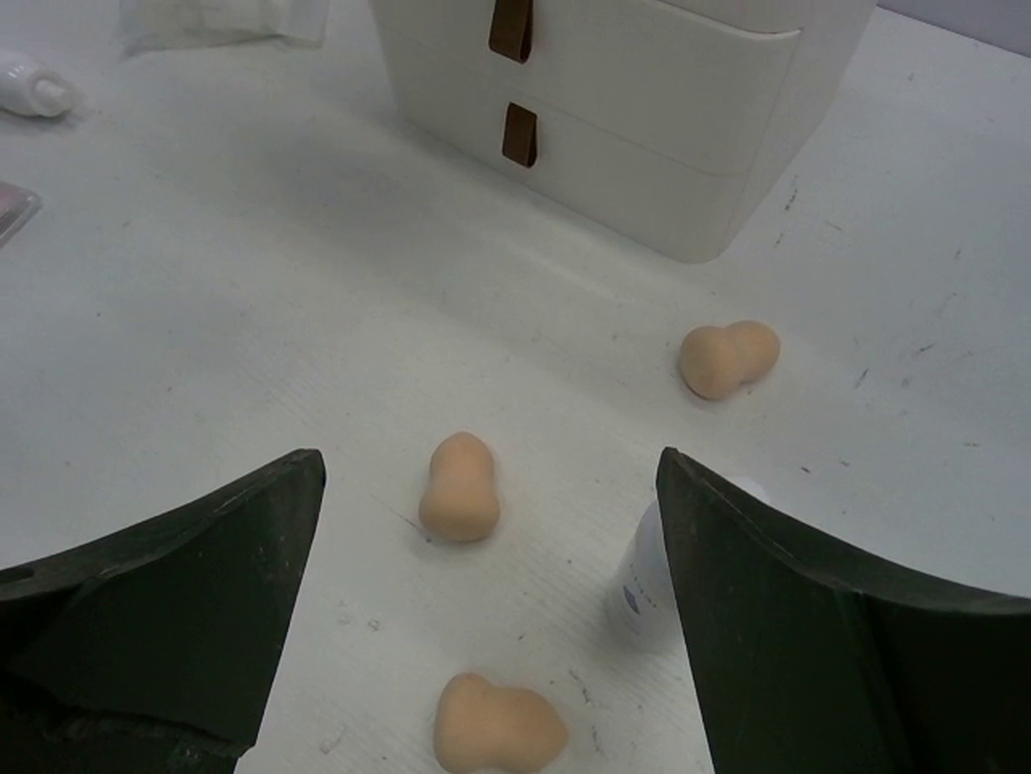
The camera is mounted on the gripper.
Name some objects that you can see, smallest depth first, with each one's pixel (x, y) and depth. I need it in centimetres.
white cylindrical container: [640, 600]; 22.1 cm
beige peanut-shaped object: [479, 724]; 25.5 cm
beige peanut-shaped object: [459, 502]; 29.8 cm
beige peanut-shaped object: [716, 362]; 32.7 cm
white storage box: [666, 124]; 32.7 cm

